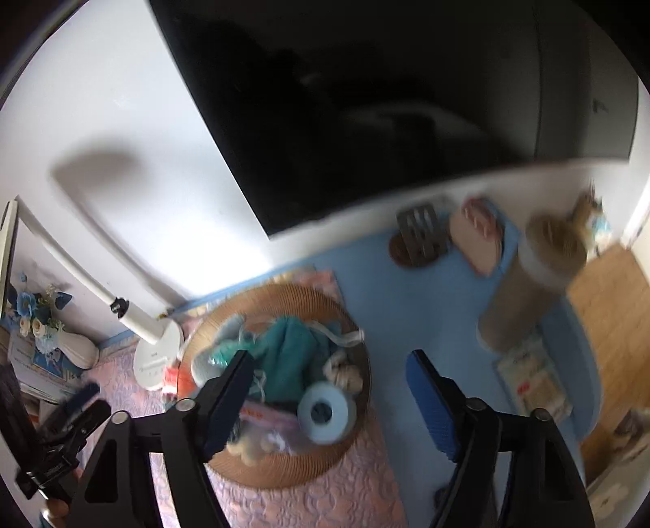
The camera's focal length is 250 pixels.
The front-to-back separation from the large black screen seen at (386, 102) back to the pale blue tape roll seen at (325, 412) is 78 mm.
Point (503, 227) has a depth from the camera of 302 mm.
The round wicker basket seen at (298, 467) appears at a camera distance of 226 mm.
From the lens, the pink pouch seen at (479, 240) is about 323 mm away.
The depth of point (463, 286) is 359 mm.
Comparing the tall tan canister seen at (524, 293) with the dark stand seen at (419, 236), the nearer to the camera is the tall tan canister.
Of point (422, 88) and point (117, 294), the one with the larger depth is point (117, 294).
